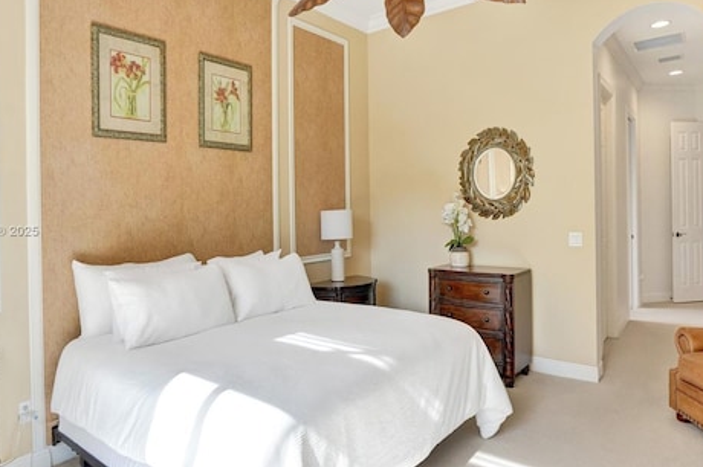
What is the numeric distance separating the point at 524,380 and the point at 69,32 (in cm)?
397

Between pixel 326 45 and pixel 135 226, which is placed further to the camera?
pixel 326 45

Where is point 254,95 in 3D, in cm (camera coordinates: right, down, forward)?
(-78, -111, 384)

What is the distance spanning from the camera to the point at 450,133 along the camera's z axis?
4.54m

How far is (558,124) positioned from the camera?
3963mm

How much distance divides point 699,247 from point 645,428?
16.2ft

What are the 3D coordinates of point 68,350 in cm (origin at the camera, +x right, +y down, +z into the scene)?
(-148, 61, 248)

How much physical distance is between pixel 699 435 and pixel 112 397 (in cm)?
321

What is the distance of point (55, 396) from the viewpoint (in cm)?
246

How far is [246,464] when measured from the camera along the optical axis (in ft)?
5.13

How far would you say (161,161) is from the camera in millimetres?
3205

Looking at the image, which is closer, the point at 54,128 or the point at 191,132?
the point at 54,128

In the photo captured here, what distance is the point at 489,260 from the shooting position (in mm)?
4345

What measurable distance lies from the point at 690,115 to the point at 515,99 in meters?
4.36

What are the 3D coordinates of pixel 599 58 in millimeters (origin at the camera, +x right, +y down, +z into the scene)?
(2128, -1506, 4260)

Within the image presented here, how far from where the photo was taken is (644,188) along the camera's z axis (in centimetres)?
702

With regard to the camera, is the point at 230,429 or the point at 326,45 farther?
the point at 326,45

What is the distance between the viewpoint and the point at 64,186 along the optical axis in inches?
106

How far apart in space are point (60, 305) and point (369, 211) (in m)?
3.11

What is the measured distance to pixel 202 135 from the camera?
11.4 feet

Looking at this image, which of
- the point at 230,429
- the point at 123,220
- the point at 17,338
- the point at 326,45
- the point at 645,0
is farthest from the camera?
the point at 326,45

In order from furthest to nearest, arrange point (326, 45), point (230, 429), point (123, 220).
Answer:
point (326, 45) > point (123, 220) > point (230, 429)

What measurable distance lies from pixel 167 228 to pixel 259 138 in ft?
3.62
